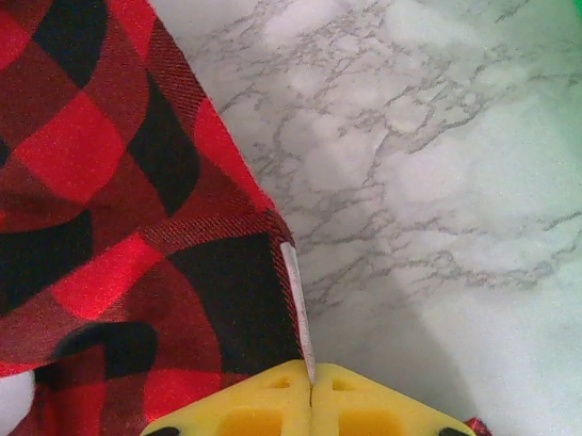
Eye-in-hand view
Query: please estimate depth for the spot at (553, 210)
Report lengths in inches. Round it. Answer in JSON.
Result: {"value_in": 7}
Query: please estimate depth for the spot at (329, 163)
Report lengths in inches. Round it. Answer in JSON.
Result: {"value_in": 7}
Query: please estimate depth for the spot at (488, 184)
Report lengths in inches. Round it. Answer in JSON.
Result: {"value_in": 7}
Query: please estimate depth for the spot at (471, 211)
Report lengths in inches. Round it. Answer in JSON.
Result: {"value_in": 7}
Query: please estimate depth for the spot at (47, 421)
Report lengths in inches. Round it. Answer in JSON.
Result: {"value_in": 7}
